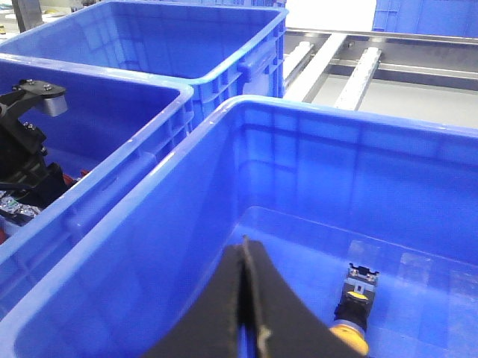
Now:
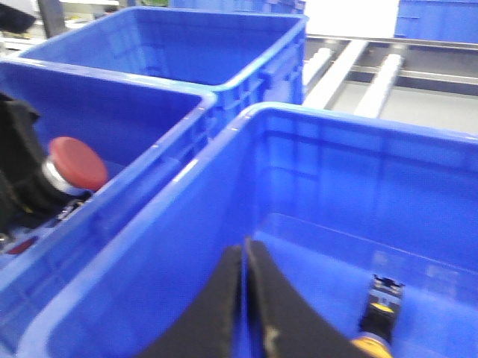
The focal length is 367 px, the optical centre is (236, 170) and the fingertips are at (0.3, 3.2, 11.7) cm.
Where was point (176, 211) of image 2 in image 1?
[152, 205]
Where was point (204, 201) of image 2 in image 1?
[181, 195]
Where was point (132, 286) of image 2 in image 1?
[107, 283]
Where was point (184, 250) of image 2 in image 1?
[162, 245]
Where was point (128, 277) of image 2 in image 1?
[102, 274]
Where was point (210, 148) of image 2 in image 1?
[186, 141]
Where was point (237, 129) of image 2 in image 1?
[213, 122]
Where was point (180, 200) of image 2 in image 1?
[156, 194]
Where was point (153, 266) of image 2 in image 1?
[129, 262]
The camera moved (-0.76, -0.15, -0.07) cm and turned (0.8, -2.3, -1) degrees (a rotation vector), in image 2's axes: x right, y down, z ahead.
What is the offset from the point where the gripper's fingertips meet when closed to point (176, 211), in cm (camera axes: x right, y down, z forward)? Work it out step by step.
In image 1: (152, 205)
Lens distortion: small
With the camera's turn undone = (152, 205) rotated by (-0.8, 2.3, 1) degrees = (167, 209)
Disparity in x = 167 - 176 = -9 px, too small to triangulate
Estimated depth ~ 29.8 cm
Right of the camera = (x - centre x) * depth / focal length = (176 - 236) * 29.8 / 367 = -4.9 cm
Down from the camera = (y - centre y) * depth / focal length = (211 - 170) * 29.8 / 367 = 3.3 cm
From the fingertips = (right, down, depth) - fingertips = (-4.9, 3.3, 29.8) - (0.3, 3.2, 11.7) = (-5.2, 0.1, 18.1) cm
Between the fingers? no
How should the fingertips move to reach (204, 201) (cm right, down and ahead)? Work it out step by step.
In image 1: (181, 195)
Lens distortion: small
With the camera's turn undone = (181, 195) rotated by (-0.8, 2.3, 1) degrees = (195, 199)
Disparity in x = 195 - 204 = -9 px, too small to triangulate
Estimated depth ~ 33.4 cm
Right of the camera = (x - centre x) * depth / focal length = (204 - 236) * 33.4 / 367 = -2.9 cm
Down from the camera = (y - centre y) * depth / focal length = (201 - 170) * 33.4 / 367 = 2.8 cm
From the fingertips = (right, down, depth) - fingertips = (-2.9, 2.8, 33.4) - (0.3, 3.2, 11.7) = (-3.2, -0.4, 21.7) cm
Between the fingers? no
